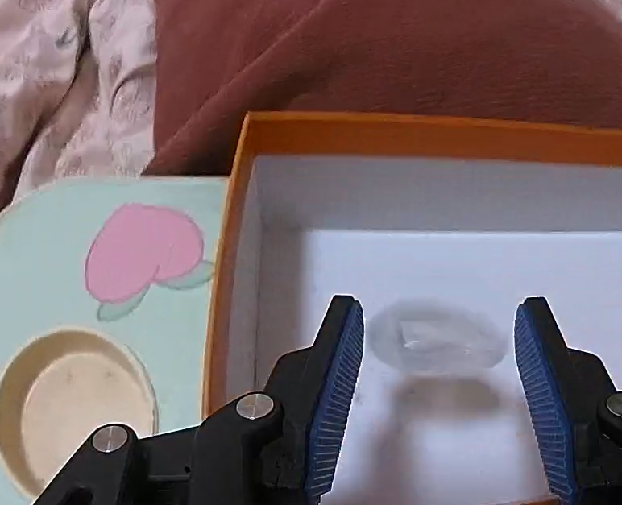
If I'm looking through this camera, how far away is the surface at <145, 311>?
approximately 20.0 centimeters

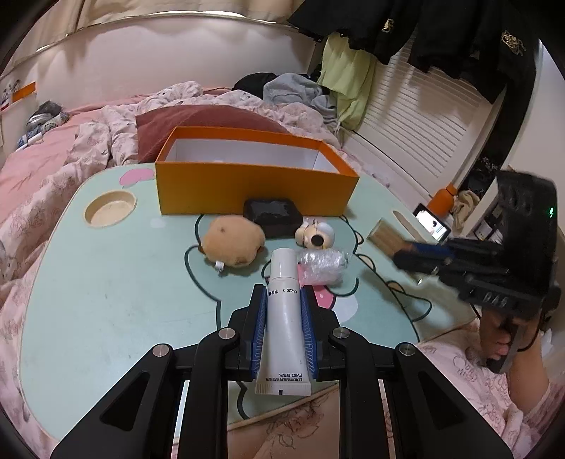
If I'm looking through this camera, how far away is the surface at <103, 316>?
approximately 12.2 centimeters

